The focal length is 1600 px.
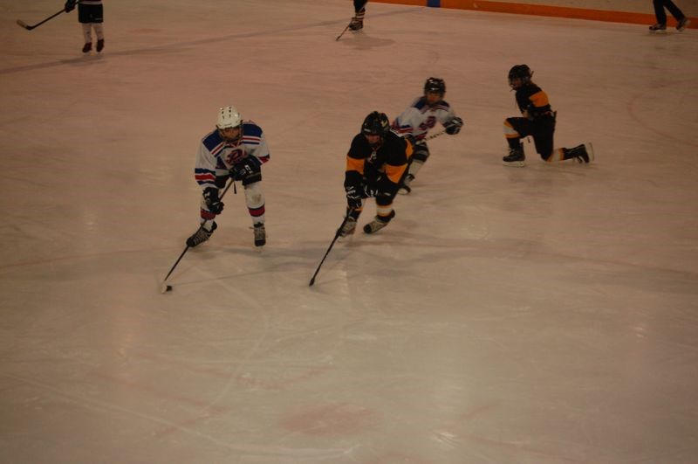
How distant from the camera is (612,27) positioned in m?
24.3

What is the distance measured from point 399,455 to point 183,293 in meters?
2.75

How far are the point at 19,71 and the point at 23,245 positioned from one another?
826 cm

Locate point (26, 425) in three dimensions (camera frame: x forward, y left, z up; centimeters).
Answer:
(639, 128, -77)

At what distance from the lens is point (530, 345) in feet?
25.4

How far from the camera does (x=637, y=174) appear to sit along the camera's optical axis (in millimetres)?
12586

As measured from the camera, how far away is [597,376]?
23.8 ft

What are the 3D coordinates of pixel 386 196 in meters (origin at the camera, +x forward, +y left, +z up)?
(9.73, -0.22, 0.22)

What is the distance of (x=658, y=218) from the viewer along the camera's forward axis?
1091 centimetres

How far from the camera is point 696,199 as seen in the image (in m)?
11.6

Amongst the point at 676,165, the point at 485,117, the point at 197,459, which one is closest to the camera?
the point at 197,459

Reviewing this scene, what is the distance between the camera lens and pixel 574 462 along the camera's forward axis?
6.14 m

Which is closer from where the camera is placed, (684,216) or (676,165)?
(684,216)

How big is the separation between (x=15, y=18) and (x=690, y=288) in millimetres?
15651

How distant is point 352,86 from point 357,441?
10921 mm

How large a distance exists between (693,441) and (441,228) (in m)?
4.24

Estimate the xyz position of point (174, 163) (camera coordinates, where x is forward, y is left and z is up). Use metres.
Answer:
(12.55, 1.37, 0.53)

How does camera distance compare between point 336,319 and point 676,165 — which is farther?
point 676,165

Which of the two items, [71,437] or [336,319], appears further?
[336,319]

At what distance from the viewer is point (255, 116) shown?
1485 centimetres

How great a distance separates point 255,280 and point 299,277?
272 mm

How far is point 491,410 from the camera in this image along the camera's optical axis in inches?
265

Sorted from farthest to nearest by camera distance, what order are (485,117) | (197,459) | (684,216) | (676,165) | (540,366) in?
(485,117) > (676,165) > (684,216) > (540,366) > (197,459)
